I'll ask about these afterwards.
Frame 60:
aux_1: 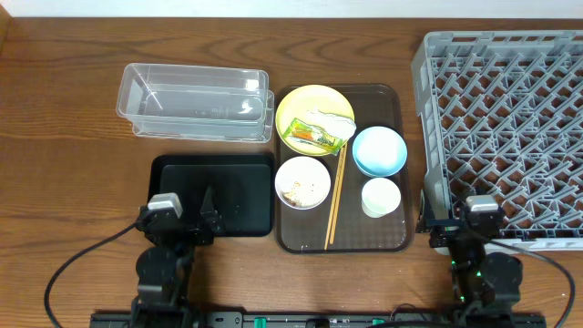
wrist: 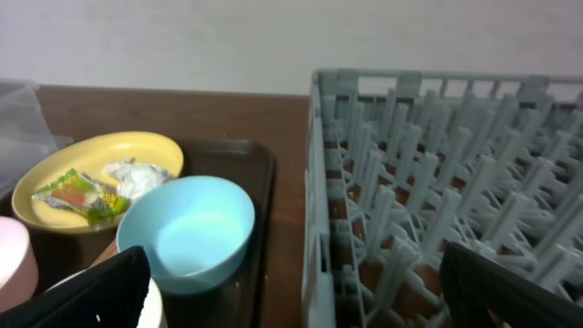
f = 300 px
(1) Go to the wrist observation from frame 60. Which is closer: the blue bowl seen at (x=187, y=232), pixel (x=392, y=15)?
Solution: The blue bowl seen at (x=187, y=232), by the look of it.
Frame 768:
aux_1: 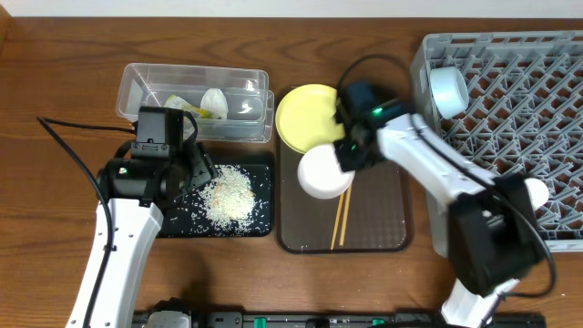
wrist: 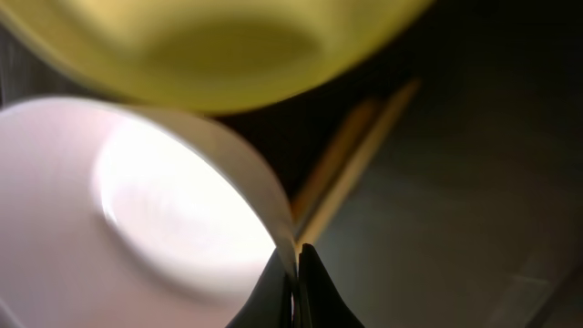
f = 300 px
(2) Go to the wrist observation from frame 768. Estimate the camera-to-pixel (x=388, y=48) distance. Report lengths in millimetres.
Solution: Depth: 122 millimetres.
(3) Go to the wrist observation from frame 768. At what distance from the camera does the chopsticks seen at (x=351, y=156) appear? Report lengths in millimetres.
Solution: The chopsticks seen at (x=351, y=156) sits about 137 millimetres away.
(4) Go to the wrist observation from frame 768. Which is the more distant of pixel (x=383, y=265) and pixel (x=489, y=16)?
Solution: Pixel (x=383, y=265), I'd say.
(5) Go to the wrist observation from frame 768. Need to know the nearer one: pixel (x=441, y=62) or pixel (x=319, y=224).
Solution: Pixel (x=441, y=62) is the nearer one.
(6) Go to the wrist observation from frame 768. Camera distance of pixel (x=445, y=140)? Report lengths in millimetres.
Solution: It's about 131 millimetres away.
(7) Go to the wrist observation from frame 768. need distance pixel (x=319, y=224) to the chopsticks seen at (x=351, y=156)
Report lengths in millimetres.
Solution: roughly 39 millimetres
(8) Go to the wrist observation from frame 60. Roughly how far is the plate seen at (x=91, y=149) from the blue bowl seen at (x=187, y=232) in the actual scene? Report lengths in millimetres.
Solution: I get 216 millimetres.
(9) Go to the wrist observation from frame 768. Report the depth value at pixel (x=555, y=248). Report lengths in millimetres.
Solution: Pixel (x=555, y=248) sits about 141 millimetres away.
